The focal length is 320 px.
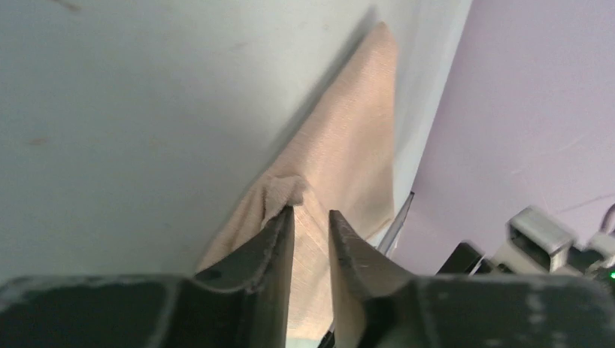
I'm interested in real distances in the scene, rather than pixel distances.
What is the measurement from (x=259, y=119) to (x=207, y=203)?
0.035 meters

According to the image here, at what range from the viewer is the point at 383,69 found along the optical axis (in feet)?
0.572

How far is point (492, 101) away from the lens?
538mm

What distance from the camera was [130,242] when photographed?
8.9 cm

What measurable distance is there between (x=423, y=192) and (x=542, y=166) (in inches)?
8.95

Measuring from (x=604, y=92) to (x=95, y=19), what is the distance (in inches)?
24.22

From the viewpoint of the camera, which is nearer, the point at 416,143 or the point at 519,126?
the point at 416,143

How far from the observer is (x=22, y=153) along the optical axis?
0.060 m

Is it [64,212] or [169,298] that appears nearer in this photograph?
[169,298]

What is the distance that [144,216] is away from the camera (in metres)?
0.090

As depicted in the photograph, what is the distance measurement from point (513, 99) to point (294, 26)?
0.535m

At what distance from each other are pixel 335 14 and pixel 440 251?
0.745 meters

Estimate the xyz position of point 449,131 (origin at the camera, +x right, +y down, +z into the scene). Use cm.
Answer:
(26.9, -8.0, 60.6)

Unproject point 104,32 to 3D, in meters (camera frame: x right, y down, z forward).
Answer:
(-0.040, -0.028, 0.064)

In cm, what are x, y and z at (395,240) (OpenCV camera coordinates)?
(20.1, 15.1, 73.5)

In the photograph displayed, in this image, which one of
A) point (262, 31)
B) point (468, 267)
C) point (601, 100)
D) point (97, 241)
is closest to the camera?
point (97, 241)

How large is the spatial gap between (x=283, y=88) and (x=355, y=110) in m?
0.058

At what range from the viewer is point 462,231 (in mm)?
706

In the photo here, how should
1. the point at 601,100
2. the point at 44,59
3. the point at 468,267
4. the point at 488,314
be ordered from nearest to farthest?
the point at 488,314 → the point at 44,59 → the point at 468,267 → the point at 601,100

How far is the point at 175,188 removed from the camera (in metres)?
0.096

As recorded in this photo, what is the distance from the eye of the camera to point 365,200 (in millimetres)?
262

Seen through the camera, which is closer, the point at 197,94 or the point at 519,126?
the point at 197,94

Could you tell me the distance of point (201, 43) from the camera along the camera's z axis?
84 millimetres
